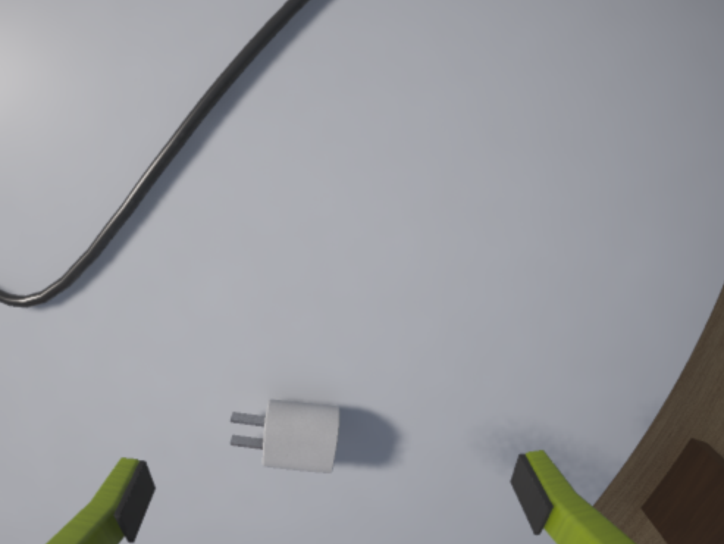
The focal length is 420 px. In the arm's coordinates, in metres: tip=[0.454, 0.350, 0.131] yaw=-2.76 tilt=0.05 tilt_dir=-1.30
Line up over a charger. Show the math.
Charger: at (294, 435)
Spot straight below the gripper: (328, 331)
Offset right in the picture ≈ -0.015 m
Offset up in the picture ≈ -0.037 m
Picture right, in the arm's axes = (cos(yaw), sin(yaw)) = (cos(-2.76), sin(-2.76)) = (-0.928, -0.372)
Picture up, in the arm's axes = (-sin(yaw), cos(yaw)) = (0.372, -0.928)
Move = offset right * picture right + offset up * picture up = -0.015 * (-0.928, -0.372) + (-0.037) * (0.372, -0.928) = (0.000, 0.040) m
New position = tip + move = (0.454, 0.350) + (0.000, 0.040) = (0.454, 0.390) m
Distance to move = sqrt(0.000^2 + 0.040^2) = 0.040 m
Lined up to begin with (within 0.02 m)? 0.040 >= 0.02, so no
